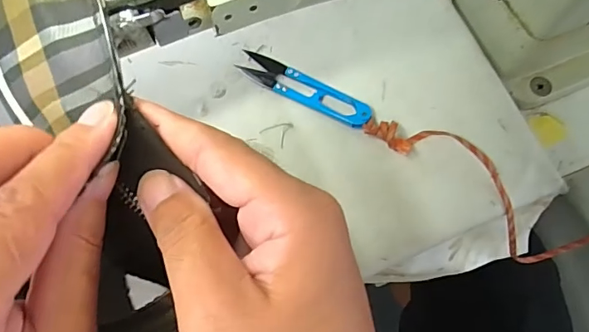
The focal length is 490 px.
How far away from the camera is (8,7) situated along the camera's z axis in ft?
0.663

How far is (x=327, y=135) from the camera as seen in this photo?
0.326 m

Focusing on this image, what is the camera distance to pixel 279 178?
170mm

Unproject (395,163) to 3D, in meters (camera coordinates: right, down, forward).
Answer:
(0.065, -0.002, 0.316)

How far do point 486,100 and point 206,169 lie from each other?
0.743 feet

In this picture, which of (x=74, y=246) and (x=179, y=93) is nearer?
(x=74, y=246)

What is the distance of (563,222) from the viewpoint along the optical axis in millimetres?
571

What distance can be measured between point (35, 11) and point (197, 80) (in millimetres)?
154

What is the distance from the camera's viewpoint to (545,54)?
0.327 m

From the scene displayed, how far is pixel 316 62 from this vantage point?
34.7cm

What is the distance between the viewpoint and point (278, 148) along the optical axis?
32.7 cm

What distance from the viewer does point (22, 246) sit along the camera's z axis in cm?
14.3

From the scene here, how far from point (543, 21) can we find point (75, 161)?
0.892 feet

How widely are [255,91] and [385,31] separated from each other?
0.104 meters

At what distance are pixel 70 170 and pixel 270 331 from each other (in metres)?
0.083

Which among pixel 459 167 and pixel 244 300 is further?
pixel 459 167

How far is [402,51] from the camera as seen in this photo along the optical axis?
346 millimetres

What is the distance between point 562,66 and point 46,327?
1.188 feet

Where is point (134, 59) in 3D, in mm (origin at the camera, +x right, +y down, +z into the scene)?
(-117, -78, 356)

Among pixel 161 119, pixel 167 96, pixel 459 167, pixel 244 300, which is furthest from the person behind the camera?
pixel 167 96

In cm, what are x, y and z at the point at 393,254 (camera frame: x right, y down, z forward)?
(6.1, 5.5, 30.1)

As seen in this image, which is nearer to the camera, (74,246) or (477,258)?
(74,246)

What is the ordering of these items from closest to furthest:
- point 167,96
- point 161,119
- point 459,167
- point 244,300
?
point 244,300, point 161,119, point 459,167, point 167,96
